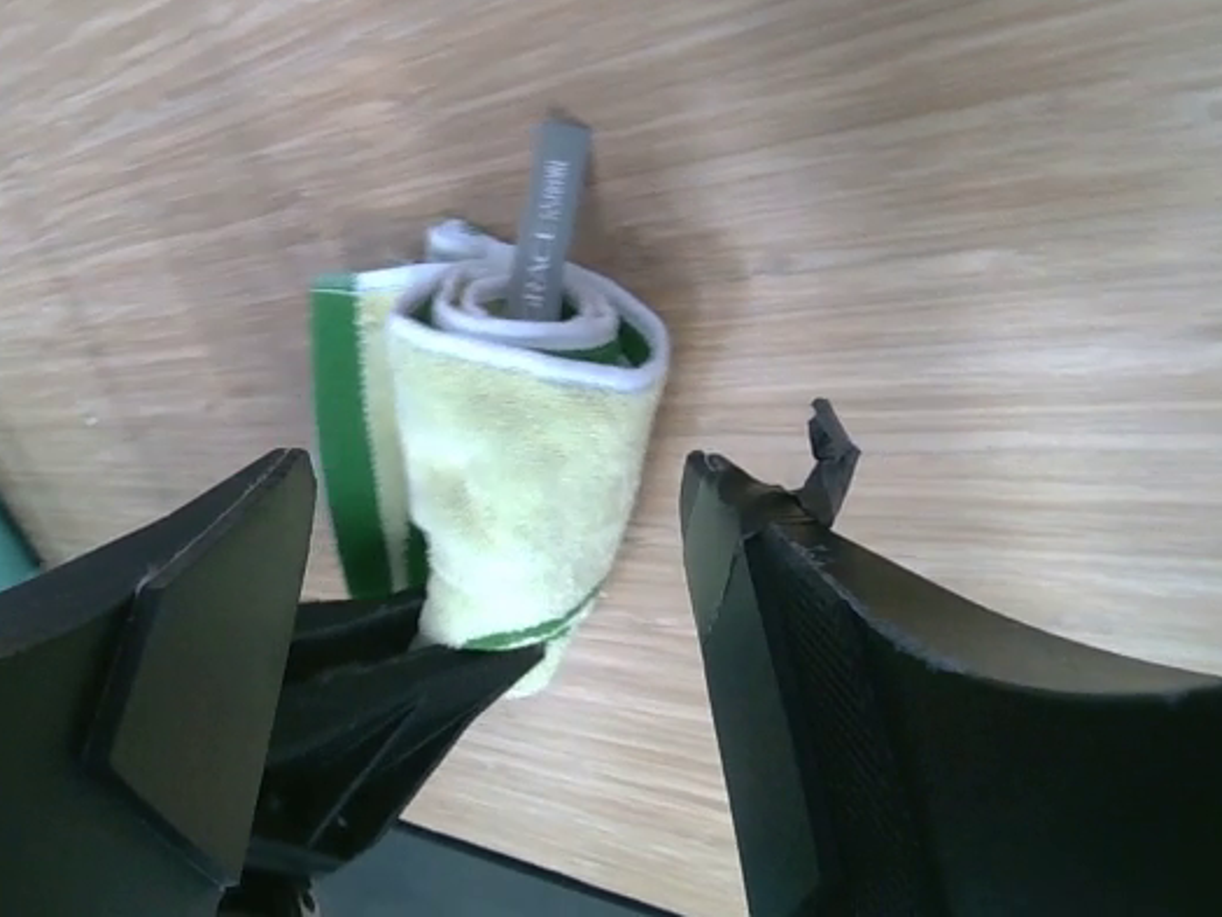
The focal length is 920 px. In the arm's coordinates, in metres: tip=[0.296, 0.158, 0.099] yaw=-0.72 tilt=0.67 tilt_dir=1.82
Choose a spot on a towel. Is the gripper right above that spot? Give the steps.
Towel: pixel (483, 437)
Where the gripper would land: (701, 282)
Error right in the picture ~ -0.030 m
Error up in the picture ~ -0.028 m
Picture right, in the arm's axes = (cos(yaw), sin(yaw)) = (cos(-0.72), sin(-0.72)) = (0.752, -0.659)
Picture up, in the arm's axes = (-sin(yaw), cos(yaw)) = (0.659, 0.752)
Move = error right * picture right + error up * picture up = -0.030 * (0.752, -0.659) + (-0.028) * (0.659, 0.752) = (-0.041, -0.001) m
New position = tip + move = (0.296, 0.158) + (-0.041, -0.001) = (0.255, 0.157) m
Length of the move = sqrt((-0.041)**2 + (-0.001)**2) = 0.041 m
Lined up (within 0.02 m)? 0.041 >= 0.02, so no
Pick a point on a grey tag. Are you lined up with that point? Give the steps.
Grey tag: pixel (560, 164)
Where the gripper would land: (701, 282)
Error right in the picture ~ -0.035 m
Error up in the picture ~ 0.024 m
Picture right, in the arm's axes = (cos(yaw), sin(yaw)) = (cos(-0.72), sin(-0.72)) = (0.752, -0.659)
Picture up, in the arm's axes = (-sin(yaw), cos(yaw)) = (0.659, 0.752)
Move = error right * picture right + error up * picture up = -0.035 * (0.752, -0.659) + 0.024 * (0.659, 0.752) = (-0.011, 0.041) m
New position = tip + move = (0.296, 0.158) + (-0.011, 0.041) = (0.285, 0.199) m
Length of the move = sqrt((-0.011)**2 + 0.041**2) = 0.042 m
Lined up (within 0.02 m)? 0.042 >= 0.02, so no
